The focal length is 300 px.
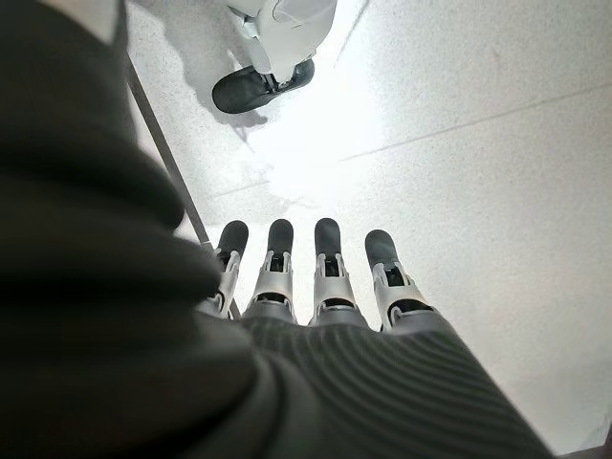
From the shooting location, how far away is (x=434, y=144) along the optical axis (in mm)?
539

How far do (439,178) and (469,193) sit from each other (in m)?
0.07

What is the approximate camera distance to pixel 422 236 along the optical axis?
0.59 metres

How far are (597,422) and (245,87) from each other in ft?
3.74

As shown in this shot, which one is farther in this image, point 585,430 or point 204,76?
point 585,430

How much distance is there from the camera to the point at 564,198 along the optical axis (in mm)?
570

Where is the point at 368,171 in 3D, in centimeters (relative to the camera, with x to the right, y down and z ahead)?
(15.3, -7.2, 55.1)

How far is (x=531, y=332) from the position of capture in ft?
2.18

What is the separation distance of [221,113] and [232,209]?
0.580 feet

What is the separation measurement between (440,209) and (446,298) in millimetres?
200

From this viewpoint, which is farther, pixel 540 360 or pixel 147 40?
pixel 540 360

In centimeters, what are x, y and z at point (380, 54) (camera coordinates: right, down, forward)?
(15.3, -25.2, 49.5)

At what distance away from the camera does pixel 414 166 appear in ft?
1.80

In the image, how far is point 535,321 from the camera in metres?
0.66

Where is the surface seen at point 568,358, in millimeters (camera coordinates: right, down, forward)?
(629, 327, 685)

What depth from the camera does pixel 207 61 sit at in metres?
0.49

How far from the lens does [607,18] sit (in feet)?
1.56

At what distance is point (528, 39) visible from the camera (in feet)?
1.60

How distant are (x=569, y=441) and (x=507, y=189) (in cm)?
72.6

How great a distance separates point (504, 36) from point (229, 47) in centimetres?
43.3
